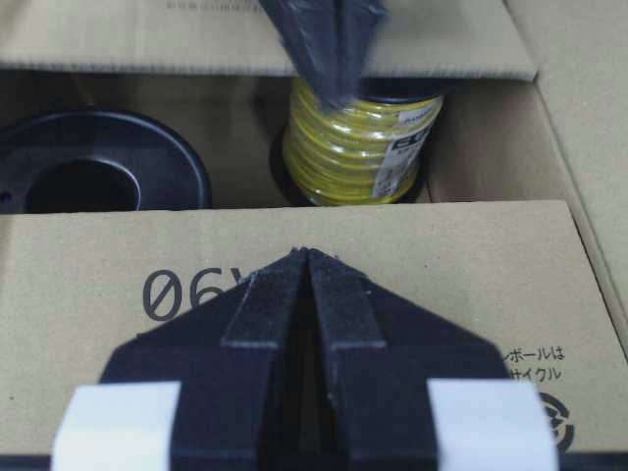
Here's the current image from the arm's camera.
distance camera point (549, 91)
I need it in millimetres. Digits only. 226
How far away from the viewer does point (479, 87) sit, in millimetres? Digits only. 273
Estimate how far point (71, 139) lies from point (479, 87) in the physical scene. I need it in millimetres. Digits only. 167
